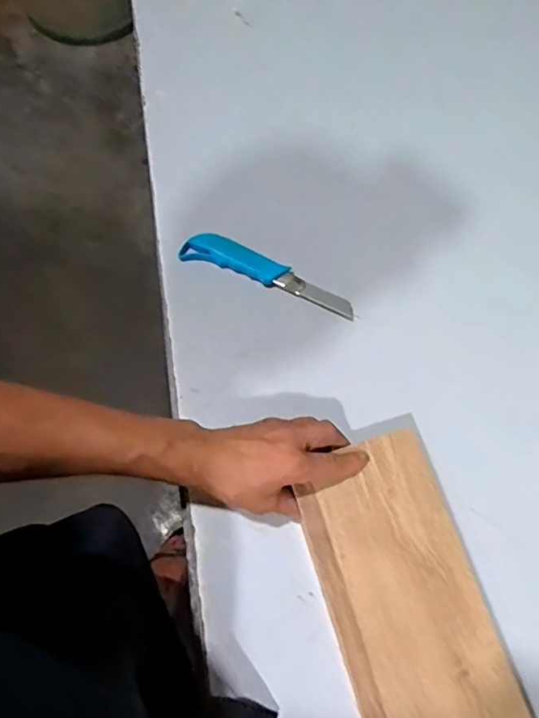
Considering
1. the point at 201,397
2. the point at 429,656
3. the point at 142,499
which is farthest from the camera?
the point at 142,499

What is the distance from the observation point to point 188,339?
64.1 centimetres

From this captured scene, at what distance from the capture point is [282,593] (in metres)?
0.549

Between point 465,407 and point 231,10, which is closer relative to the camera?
point 465,407

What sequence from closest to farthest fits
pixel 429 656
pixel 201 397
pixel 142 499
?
1. pixel 429 656
2. pixel 201 397
3. pixel 142 499

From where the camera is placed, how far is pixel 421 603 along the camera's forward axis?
0.507 meters

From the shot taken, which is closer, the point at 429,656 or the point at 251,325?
the point at 429,656

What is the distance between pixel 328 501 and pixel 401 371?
0.651ft

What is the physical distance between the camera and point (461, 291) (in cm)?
67.4

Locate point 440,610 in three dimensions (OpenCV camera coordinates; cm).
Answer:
(15.0, 21.7, 50.3)

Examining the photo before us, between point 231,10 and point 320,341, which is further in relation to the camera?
point 231,10

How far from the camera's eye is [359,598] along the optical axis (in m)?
0.513

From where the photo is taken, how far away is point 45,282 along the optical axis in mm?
1798

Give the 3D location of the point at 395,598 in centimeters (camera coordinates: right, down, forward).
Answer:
(11.2, 21.0, 51.1)

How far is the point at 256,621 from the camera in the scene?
54.1 centimetres

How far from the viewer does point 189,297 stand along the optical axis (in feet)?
2.169

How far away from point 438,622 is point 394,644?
42 millimetres

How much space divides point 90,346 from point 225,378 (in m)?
1.396

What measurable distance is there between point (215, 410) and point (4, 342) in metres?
1.453

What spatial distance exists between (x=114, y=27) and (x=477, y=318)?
1998 mm

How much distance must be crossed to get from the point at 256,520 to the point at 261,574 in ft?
0.159

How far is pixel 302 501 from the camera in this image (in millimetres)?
540

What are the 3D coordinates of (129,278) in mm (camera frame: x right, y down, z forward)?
(-447, -263, 1827)
